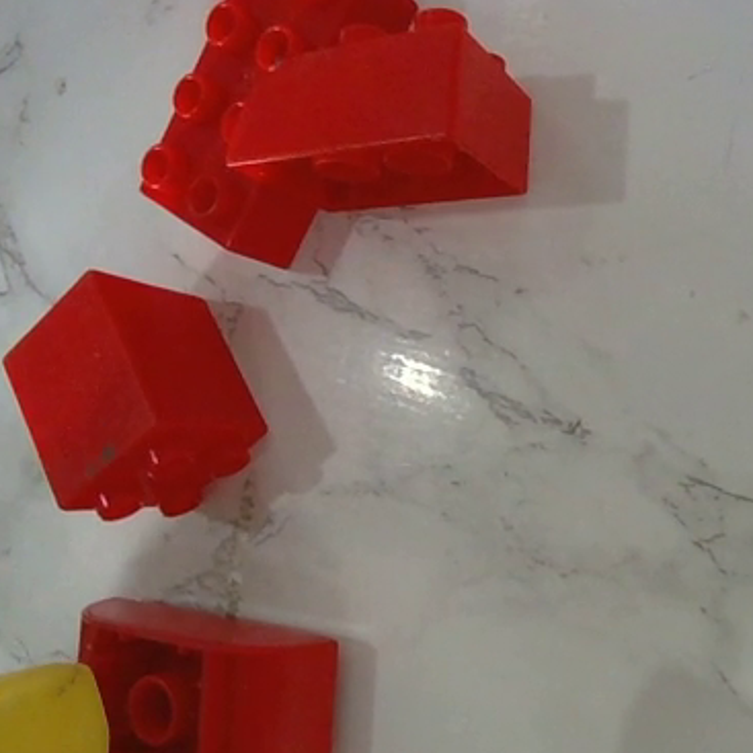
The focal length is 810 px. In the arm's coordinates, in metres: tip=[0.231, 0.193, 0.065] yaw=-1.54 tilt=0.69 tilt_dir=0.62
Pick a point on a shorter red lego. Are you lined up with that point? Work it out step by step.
Shorter red lego: at (407, 117)
Spot straight below the gripper: (631, 642)
Offset right in the image ≈ -0.026 m
Offset up in the image ≈ 0.086 m
Image right, in the arm's axes = (cos(yaw), sin(yaw)) = (cos(-1.54), sin(-1.54)) = (0.031, -1.000)
Image up, in the arm's axes = (-sin(yaw), cos(yaw)) = (1.000, 0.031)
Move = offset right × image right + offset up × image up = -0.026 × (0.031, -1.000) + 0.086 × (1.000, 0.031) = (0.085, 0.029) m
Goal = tip + move = (0.231, 0.193) + (0.085, 0.029) = (0.316, 0.222) m
Length of the move = √(0.085² + 0.029²) = 0.090 m
Lined up (within 0.02 m)? 0.090 ≥ 0.02, so no
